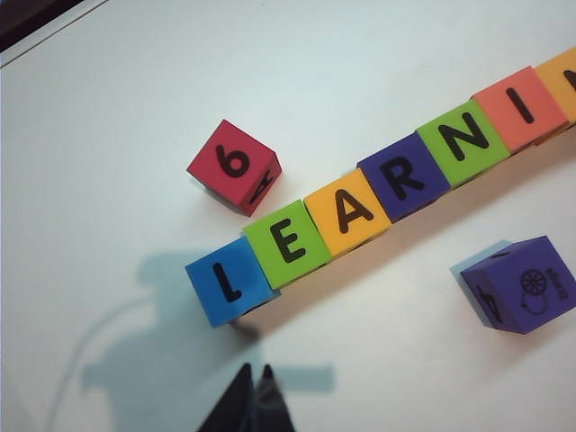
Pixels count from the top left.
- To check whether a tray fits between them, you run a ruler from the yellow block seen at (346, 211) toward the blue block seen at (229, 279). Which way in the picture does it point, right or left?
= left
- If the yellow block seen at (346, 211) and the blue block seen at (229, 279) swapped places, which way would the yellow block seen at (346, 211) have to move across the image, right or left?
= left
